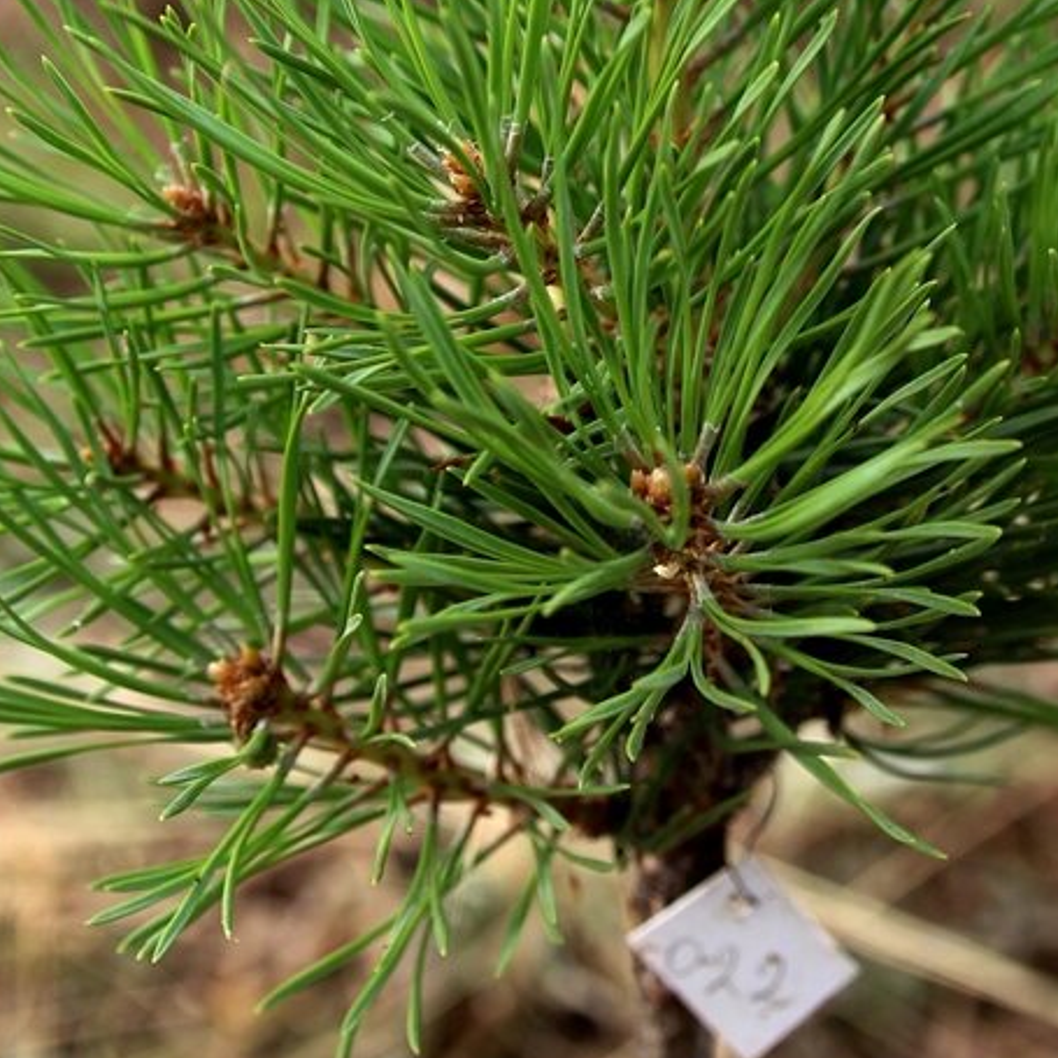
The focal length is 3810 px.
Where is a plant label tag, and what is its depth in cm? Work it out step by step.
Location: (742, 959)
Edges: (649, 917), (833, 998)
Size in pixels = √((833 - 649)² + (998 - 917)²) = 201 px
Actual size ≈ 2.7 cm
Depth = focal length × actual size / size in pixels = 3810 × 2.7 / 201 = 51.2 cm
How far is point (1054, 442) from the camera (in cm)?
47.8
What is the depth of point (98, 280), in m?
0.467
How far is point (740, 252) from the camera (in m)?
0.442
